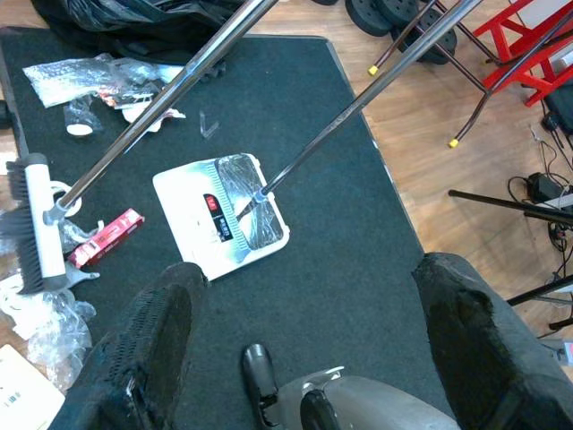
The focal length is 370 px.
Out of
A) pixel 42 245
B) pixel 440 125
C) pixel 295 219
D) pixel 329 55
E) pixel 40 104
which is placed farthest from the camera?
pixel 440 125

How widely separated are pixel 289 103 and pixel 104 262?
0.646m

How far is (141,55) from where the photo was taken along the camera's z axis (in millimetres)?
809

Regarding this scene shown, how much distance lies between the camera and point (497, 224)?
4.505 ft

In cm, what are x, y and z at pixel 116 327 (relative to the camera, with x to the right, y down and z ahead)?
(-3.6, 2.3, 7.4)

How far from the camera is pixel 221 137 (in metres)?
0.915

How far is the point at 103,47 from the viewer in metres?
0.798

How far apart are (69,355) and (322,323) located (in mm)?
536

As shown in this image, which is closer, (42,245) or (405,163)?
(42,245)

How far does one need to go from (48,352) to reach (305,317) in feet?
1.709

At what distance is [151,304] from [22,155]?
0.812 meters

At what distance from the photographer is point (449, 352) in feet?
0.260

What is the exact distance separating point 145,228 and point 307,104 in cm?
59.4

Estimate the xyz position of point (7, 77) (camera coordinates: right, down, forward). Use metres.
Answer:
(-0.580, -0.277, 0.737)

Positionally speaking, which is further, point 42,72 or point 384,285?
point 384,285

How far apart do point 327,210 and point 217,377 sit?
50.2 centimetres

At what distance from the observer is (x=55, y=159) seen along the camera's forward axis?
0.725 meters

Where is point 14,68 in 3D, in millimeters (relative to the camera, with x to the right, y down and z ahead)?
(-573, -299, 746)

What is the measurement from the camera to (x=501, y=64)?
59.03 inches

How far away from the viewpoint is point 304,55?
3.743 ft

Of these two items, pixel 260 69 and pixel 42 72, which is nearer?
pixel 42 72

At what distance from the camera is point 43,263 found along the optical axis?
0.537m

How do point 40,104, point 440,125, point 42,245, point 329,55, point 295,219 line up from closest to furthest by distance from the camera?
point 42,245, point 40,104, point 295,219, point 329,55, point 440,125
